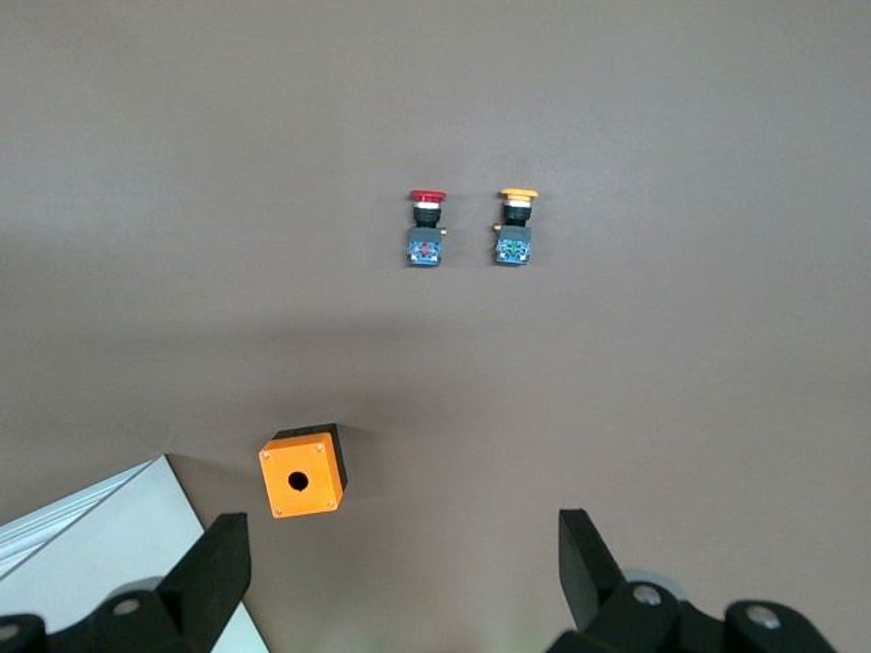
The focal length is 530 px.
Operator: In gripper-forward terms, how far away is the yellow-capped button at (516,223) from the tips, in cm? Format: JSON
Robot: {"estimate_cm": 39.8}
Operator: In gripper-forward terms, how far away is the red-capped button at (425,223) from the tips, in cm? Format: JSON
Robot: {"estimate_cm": 40.0}
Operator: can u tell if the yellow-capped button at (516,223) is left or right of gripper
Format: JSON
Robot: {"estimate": "right"}
